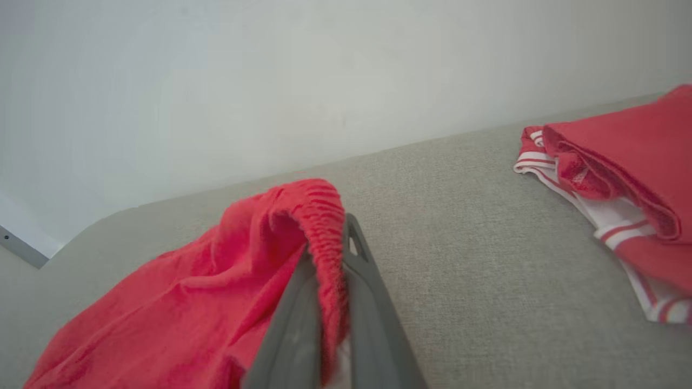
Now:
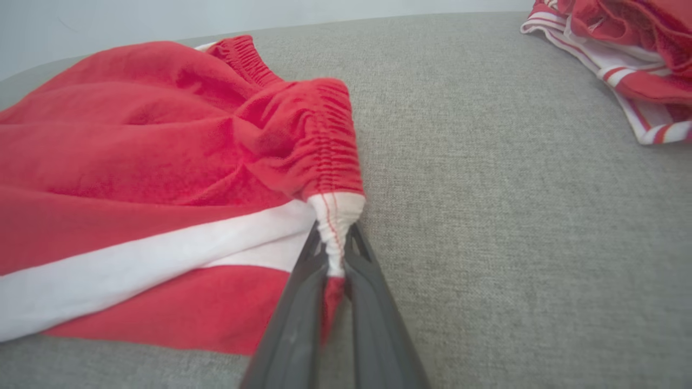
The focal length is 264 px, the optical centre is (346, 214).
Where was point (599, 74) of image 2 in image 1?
[597, 233]
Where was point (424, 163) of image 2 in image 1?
[450, 362]
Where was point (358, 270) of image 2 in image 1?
on the gripper
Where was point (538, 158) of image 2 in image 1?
[553, 348]
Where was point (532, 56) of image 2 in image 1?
[530, 207]
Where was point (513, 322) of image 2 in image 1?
out of view
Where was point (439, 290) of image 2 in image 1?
out of view
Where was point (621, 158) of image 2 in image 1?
[631, 339]
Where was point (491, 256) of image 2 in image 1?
out of view
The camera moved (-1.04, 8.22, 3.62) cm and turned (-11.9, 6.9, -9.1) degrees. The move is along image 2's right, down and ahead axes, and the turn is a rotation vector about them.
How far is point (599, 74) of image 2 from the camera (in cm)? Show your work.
Same point in image 1: (597, 233)
Lens distortion: too large to triangulate
Depth ≈ 14.7 cm
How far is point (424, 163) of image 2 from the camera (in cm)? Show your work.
Same point in image 1: (450, 362)
Lens distortion: small
Corrected for the turn = (450, 362) rotated by (11.9, -6.9, 9.1) degrees = (390, 303)
Shift in y = 303 - 163 = 140 px
Pixels from centre = 303 - 214 = 89 px
Depth = (focal length × move down - pixels from centre × move ahead) / shift = (264 × 8.22 - 89 × 3.62) / 140 = (2170.08 - 322.18) / 140 = 1847.9 / 140 = 13.2 cm
